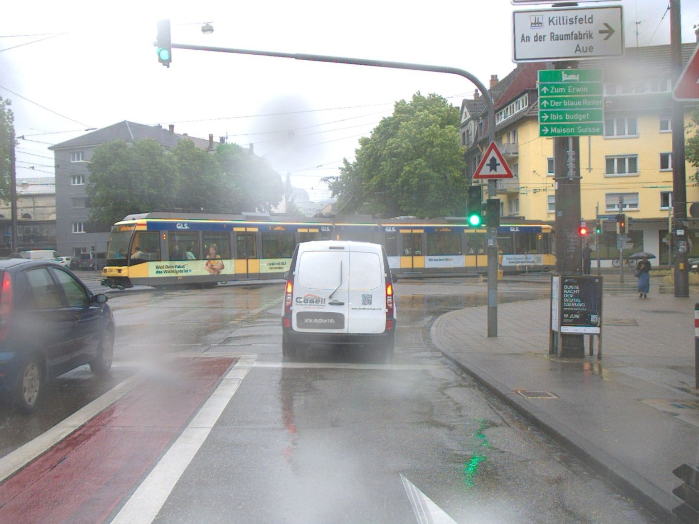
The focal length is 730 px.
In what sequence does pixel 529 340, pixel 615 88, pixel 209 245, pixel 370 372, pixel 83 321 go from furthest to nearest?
pixel 209 245
pixel 529 340
pixel 615 88
pixel 370 372
pixel 83 321

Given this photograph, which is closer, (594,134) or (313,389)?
(313,389)

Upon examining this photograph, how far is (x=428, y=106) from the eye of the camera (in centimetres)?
1194

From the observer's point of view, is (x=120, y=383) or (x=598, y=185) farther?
(x=598, y=185)

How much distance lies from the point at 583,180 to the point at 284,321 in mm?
5209

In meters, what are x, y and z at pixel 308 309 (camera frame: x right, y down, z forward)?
(-0.59, 0.67, 10.71)

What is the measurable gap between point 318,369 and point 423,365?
152 cm

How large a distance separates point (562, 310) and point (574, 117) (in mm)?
2912

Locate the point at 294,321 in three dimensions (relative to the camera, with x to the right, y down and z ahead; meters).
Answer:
(-0.80, 0.83, 10.66)

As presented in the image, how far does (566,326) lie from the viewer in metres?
11.7

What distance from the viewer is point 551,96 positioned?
37.8 ft

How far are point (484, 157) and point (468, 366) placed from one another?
5.63 meters

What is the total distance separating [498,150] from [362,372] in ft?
20.6

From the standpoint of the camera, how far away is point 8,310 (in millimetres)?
6802

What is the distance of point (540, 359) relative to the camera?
11507 millimetres

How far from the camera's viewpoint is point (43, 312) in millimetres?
6934

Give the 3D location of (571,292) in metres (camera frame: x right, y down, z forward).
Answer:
(3.52, 0.45, 11.63)

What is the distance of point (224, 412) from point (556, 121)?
6947 millimetres

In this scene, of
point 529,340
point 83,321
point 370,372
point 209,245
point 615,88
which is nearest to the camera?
point 83,321

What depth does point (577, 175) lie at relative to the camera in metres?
11.7

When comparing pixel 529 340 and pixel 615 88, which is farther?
pixel 529 340

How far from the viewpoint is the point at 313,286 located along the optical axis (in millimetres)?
10724

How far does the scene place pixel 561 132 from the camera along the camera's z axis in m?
11.5
